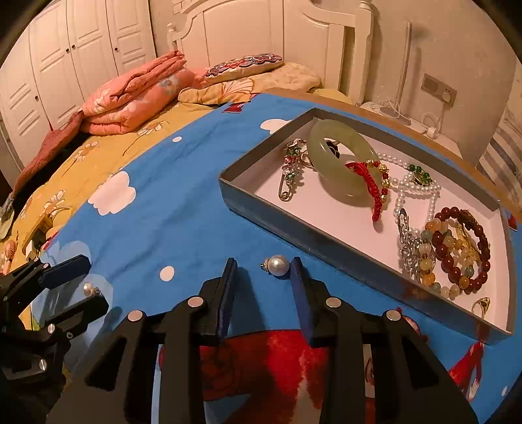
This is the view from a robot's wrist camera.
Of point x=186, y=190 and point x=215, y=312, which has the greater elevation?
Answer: point x=215, y=312
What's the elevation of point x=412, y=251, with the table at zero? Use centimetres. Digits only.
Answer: 1.5
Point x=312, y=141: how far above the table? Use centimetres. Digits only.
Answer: 3.8
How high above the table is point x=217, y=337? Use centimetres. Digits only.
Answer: 4.7
